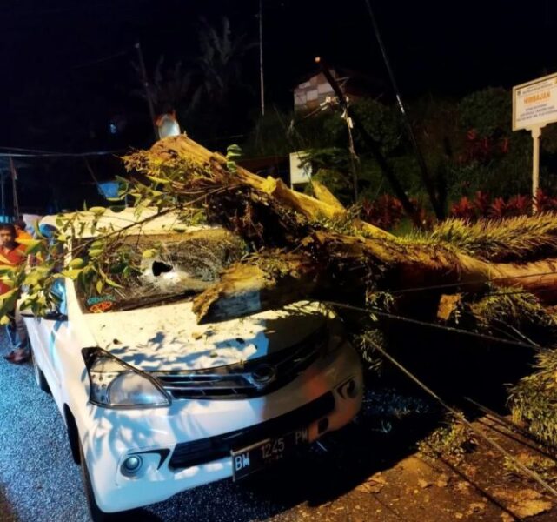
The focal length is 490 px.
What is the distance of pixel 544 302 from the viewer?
3.97 meters

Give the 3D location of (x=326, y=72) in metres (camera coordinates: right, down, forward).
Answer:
(0.65, -2.54, 6.66)

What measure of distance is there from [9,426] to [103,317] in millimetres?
2124

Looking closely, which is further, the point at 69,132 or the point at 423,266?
the point at 69,132

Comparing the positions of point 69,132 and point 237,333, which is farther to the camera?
point 69,132

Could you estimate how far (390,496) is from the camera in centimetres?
310

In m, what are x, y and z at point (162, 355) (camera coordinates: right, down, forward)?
(-0.68, 0.55, 2.87)

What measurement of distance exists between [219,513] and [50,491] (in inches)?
49.5

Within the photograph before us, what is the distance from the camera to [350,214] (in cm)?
362

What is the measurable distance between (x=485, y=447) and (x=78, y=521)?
9.13 ft

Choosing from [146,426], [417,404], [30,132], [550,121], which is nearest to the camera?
[146,426]

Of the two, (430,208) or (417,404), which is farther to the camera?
(430,208)

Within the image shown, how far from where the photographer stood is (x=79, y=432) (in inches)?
113

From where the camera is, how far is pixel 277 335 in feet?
10.3

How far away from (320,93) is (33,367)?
1014 centimetres

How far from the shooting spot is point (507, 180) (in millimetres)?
7938

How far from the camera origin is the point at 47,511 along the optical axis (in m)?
3.21

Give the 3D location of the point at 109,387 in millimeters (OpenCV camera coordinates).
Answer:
(-939, 704, 2744)

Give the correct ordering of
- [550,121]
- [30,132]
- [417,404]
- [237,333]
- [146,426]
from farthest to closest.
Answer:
1. [30,132]
2. [550,121]
3. [417,404]
4. [237,333]
5. [146,426]

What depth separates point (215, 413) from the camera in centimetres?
272

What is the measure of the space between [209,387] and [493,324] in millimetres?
2231

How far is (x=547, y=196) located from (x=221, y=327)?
5.52 m

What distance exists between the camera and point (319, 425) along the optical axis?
311 cm
